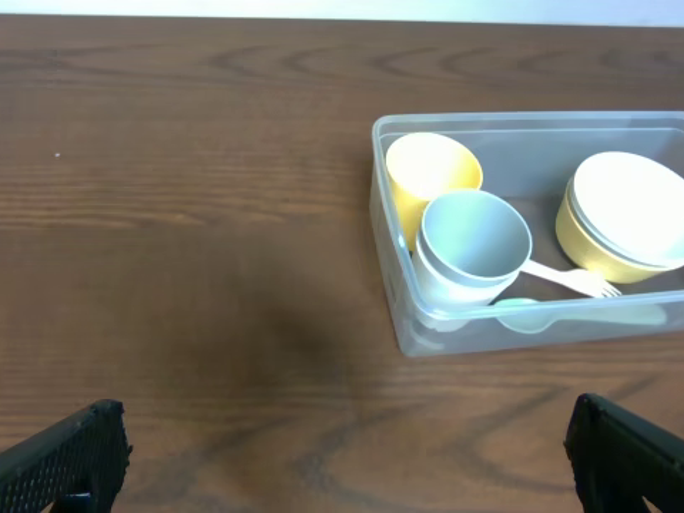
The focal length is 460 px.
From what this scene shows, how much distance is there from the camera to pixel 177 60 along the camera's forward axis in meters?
0.556

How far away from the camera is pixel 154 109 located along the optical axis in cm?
50.6

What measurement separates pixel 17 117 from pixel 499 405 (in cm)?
54.6

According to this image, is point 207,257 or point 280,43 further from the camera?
point 280,43

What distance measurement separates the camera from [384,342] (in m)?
0.377

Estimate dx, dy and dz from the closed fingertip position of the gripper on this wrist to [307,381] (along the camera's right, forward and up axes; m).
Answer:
(-0.025, 0.258, -0.061)

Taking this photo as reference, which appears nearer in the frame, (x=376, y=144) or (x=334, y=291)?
(x=376, y=144)

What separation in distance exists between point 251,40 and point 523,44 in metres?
0.375

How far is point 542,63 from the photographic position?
24.63 inches

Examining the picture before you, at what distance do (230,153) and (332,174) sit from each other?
109mm

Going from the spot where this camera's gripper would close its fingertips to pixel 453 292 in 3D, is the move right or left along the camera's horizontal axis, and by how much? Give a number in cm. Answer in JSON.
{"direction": "right", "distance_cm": 7.7}

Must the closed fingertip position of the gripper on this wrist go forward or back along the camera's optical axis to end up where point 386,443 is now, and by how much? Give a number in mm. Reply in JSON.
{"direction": "forward", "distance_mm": 237}

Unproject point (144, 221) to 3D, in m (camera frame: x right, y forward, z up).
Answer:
(-0.181, 0.421, 0.032)

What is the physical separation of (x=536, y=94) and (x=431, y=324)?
41.9 cm

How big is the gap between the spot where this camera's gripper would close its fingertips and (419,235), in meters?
0.233

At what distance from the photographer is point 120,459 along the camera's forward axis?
9.8 cm

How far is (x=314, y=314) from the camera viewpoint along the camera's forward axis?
1.264 feet

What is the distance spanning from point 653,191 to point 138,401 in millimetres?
470

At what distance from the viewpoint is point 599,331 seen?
0.366 m

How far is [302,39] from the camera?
60.4 cm

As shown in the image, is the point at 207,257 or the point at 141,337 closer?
the point at 141,337

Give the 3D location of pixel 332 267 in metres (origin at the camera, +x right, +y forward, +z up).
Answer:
(-0.008, 0.412, -0.009)

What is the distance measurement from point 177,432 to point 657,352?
1.296 ft

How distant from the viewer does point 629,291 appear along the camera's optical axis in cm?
42.5

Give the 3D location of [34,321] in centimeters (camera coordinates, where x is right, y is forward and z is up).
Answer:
(-24.2, 35.9, -5.1)

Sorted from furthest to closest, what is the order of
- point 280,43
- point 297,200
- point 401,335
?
point 280,43 → point 297,200 → point 401,335

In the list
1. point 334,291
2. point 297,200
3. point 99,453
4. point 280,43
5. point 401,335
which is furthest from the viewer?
point 280,43
